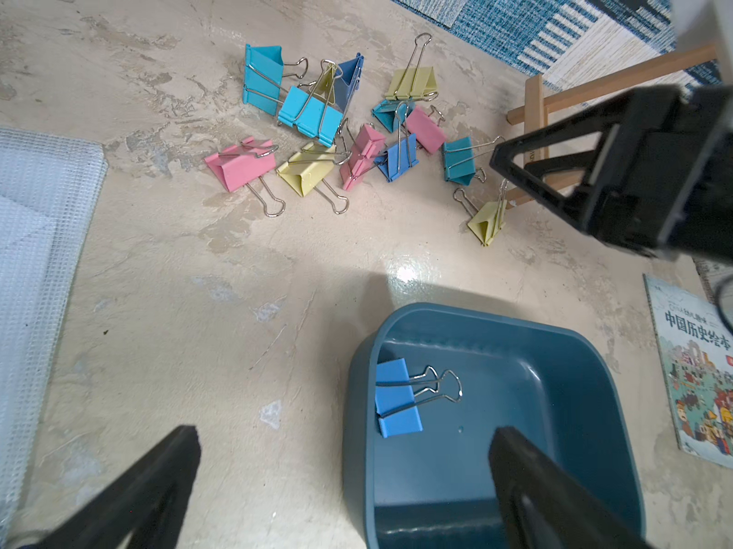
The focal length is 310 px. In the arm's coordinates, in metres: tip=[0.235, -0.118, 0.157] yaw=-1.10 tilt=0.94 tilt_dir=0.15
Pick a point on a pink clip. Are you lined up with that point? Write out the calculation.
Pink clip: pixel (422, 126)
Going straight down, the gripper lands at: (268, 420)
Gap right in the image ~ 0.141 m
Gap up in the image ~ 0.283 m
Image right, in the arm's axes = (cos(yaw), sin(yaw)) = (cos(-1.10), sin(-1.10)) = (0.454, -0.891)
Image up, in the arm's axes = (-sin(yaw), cos(yaw)) = (0.891, 0.454)
Move = gap right * image right + gap up * image up = 0.141 * (0.454, -0.891) + 0.283 * (0.891, 0.454) = (0.316, 0.003) m
Target = tip + move = (0.235, -0.118) + (0.316, 0.003) = (0.551, -0.115) m
Distance to move = sqrt(0.316**2 + 0.003**2) = 0.316 m
Lined up (within 0.02 m)? 0.316 >= 0.02, so no
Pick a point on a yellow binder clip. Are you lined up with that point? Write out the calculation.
Yellow binder clip: pixel (413, 84)
Going straight down, the gripper lands at: (268, 420)
Gap right in the image ~ 0.118 m
Gap up in the image ~ 0.314 m
Image right, in the arm's axes = (cos(yaw), sin(yaw)) = (cos(-1.10), sin(-1.10)) = (0.454, -0.891)
Image up, in the arm's axes = (-sin(yaw), cos(yaw)) = (0.891, 0.454)
Move = gap right * image right + gap up * image up = 0.118 * (0.454, -0.891) + 0.314 * (0.891, 0.454) = (0.333, 0.037) m
Target = tip + move = (0.235, -0.118) + (0.333, 0.037) = (0.568, -0.081) m
Distance to move = sqrt(0.333**2 + 0.037**2) = 0.335 m
Lined up (within 0.02 m)? 0.335 >= 0.02, so no
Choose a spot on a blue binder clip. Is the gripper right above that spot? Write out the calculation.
Blue binder clip: pixel (263, 61)
Going straight down, the gripper lands at: (268, 420)
Gap right in the image ~ -0.038 m
Gap up in the image ~ 0.256 m
Image right, in the arm's axes = (cos(yaw), sin(yaw)) = (cos(-1.10), sin(-1.10)) = (0.454, -0.891)
Image up, in the arm's axes = (-sin(yaw), cos(yaw)) = (0.891, 0.454)
Move = gap right * image right + gap up * image up = -0.038 * (0.454, -0.891) + 0.256 * (0.891, 0.454) = (0.211, 0.150) m
Target = tip + move = (0.235, -0.118) + (0.211, 0.150) = (0.446, 0.032) m
Distance to move = sqrt(0.211**2 + 0.150**2) = 0.259 m
Lined up (within 0.02 m)? 0.259 >= 0.02, so no
